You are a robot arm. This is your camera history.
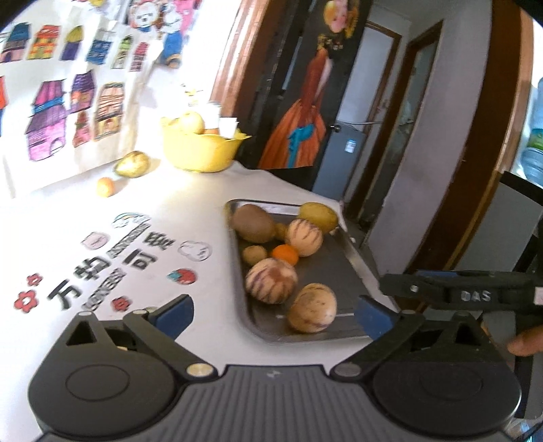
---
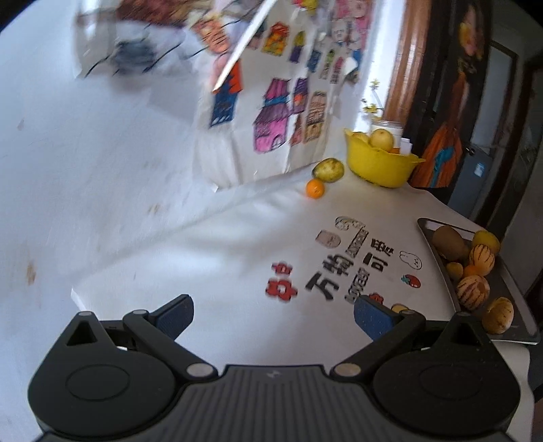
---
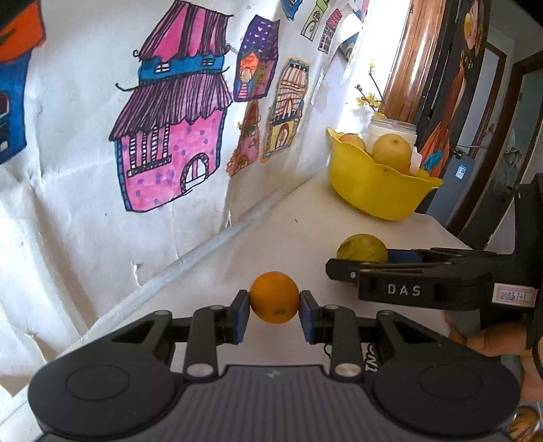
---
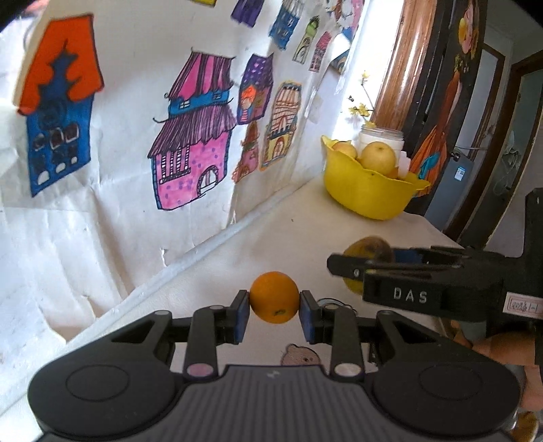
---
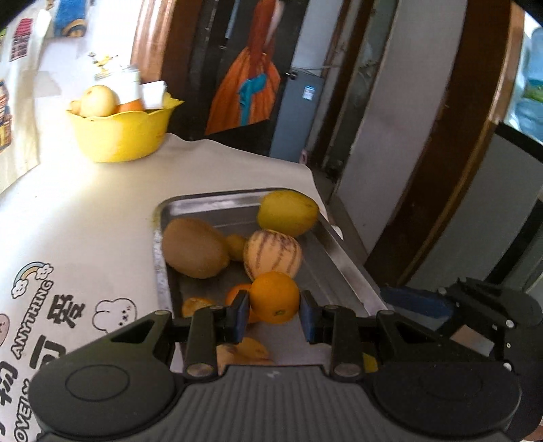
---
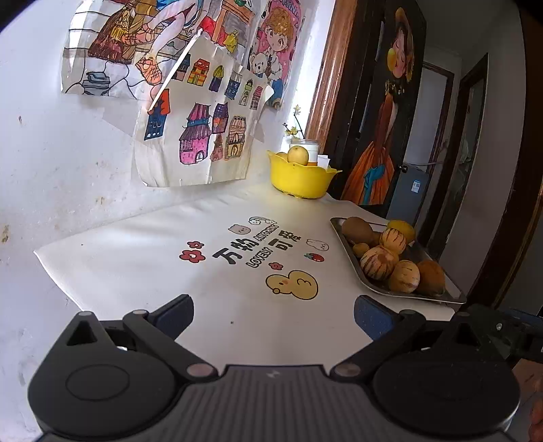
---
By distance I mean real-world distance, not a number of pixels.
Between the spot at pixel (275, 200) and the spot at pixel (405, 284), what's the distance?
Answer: 393 mm
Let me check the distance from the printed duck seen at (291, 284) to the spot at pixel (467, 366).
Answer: 246 mm
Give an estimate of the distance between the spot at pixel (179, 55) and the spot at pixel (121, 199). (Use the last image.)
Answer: 235 mm
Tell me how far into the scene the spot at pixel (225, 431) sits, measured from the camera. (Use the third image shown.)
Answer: 39 mm
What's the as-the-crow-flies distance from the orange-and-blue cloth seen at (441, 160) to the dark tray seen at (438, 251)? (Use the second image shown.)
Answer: 947 mm
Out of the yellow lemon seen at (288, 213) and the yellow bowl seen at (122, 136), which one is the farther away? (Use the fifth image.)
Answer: the yellow bowl
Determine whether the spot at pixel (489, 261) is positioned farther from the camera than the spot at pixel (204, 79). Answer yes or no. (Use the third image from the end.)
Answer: yes
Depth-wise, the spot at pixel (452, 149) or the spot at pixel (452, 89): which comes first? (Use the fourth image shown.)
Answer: the spot at pixel (452, 89)
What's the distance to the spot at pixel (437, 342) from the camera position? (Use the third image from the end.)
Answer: 64 mm
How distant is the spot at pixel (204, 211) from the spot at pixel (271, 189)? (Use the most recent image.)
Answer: 314 mm
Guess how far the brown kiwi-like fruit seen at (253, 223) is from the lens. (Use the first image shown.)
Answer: 341 mm
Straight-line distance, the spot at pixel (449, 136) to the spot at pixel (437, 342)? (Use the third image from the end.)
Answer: 1305 mm
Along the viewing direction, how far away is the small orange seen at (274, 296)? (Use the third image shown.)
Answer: 141 mm
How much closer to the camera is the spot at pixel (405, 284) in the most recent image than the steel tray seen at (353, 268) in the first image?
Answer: 66 mm
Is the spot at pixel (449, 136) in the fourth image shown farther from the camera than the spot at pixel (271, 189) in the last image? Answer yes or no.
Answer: yes
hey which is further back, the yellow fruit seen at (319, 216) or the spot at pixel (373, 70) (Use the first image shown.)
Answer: the spot at pixel (373, 70)
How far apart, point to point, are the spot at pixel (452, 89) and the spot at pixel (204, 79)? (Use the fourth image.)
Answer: 1095 mm
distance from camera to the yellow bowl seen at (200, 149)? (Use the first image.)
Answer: 485 mm
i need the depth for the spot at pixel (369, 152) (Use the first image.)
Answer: 2299 mm
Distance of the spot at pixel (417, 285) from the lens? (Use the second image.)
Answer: 285 mm
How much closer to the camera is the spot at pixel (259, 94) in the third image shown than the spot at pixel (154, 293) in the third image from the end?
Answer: 26 mm
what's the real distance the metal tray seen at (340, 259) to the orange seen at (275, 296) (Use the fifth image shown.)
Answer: 150 mm
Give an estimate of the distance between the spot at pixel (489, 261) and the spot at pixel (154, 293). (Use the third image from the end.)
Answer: 290 mm
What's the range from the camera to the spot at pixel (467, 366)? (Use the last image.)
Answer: 49 mm
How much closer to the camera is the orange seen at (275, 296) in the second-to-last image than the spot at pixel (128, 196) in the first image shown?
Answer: 223 mm
